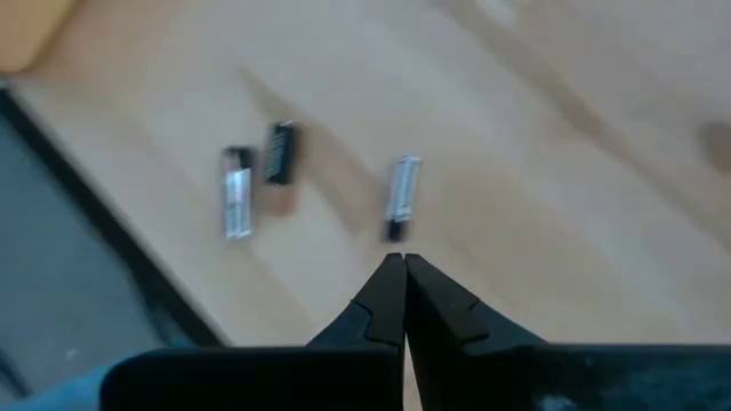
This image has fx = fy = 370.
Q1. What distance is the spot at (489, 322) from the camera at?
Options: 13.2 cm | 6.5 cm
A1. 6.5 cm

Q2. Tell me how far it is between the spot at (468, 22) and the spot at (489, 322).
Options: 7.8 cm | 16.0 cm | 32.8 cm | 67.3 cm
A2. 16.0 cm

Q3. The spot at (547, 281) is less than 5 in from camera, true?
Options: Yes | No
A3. No

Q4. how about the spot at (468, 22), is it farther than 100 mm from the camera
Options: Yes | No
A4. Yes

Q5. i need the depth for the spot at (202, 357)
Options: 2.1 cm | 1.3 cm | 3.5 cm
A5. 3.5 cm

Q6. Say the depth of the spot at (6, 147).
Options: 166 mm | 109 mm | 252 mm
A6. 252 mm

